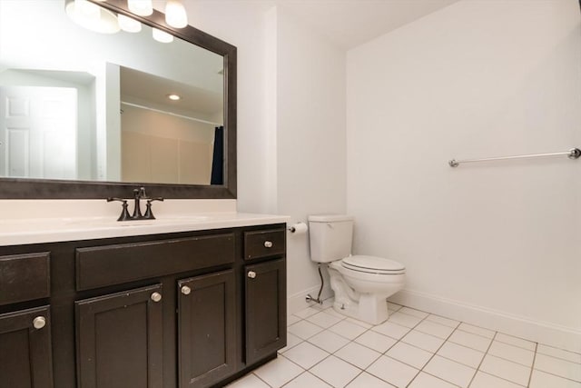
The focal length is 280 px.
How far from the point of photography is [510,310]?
1763 mm

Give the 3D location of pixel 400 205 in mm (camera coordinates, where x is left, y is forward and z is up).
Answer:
(-906, 2270, -97)

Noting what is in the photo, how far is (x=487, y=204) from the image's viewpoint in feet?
6.09

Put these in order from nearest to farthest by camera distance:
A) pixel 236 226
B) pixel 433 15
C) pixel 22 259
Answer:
pixel 22 259 < pixel 236 226 < pixel 433 15

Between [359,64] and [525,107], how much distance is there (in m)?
1.33

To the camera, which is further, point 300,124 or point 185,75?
point 300,124

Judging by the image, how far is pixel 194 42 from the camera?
1.63 meters

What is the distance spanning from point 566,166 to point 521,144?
0.84ft

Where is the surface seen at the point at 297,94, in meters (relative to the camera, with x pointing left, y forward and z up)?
(-0.05, 2.13, 0.77)

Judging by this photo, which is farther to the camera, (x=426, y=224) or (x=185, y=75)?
(x=426, y=224)

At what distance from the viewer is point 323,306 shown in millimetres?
2203

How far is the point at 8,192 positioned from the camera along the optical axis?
1.08m

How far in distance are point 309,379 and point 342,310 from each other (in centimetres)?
83

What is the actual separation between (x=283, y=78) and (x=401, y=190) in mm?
1282

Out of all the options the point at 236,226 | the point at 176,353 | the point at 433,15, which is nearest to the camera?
the point at 176,353

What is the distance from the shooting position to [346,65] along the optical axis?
262 cm

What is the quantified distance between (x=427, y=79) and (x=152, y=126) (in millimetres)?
1977

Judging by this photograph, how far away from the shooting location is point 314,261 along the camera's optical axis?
220 centimetres

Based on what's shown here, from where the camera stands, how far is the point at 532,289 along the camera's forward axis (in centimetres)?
170

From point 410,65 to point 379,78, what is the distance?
271 millimetres

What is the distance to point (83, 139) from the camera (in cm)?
128

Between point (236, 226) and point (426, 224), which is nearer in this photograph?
point (236, 226)

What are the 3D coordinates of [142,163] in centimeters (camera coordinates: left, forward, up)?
(78, 145, 16)
